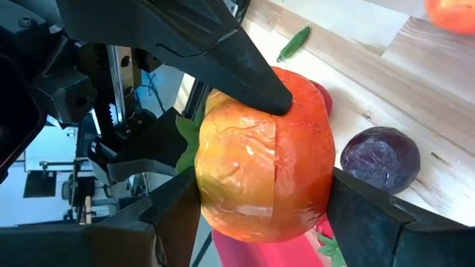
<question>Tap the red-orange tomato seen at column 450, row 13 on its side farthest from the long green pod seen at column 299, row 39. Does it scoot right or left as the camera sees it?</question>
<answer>Left</answer>
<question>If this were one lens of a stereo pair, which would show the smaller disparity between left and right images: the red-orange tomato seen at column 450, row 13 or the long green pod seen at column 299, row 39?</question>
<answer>The long green pod</answer>
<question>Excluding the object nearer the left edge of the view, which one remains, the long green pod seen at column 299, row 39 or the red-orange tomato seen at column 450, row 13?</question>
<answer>The red-orange tomato</answer>
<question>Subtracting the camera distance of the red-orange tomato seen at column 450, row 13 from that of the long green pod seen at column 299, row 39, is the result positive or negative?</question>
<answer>Positive</answer>
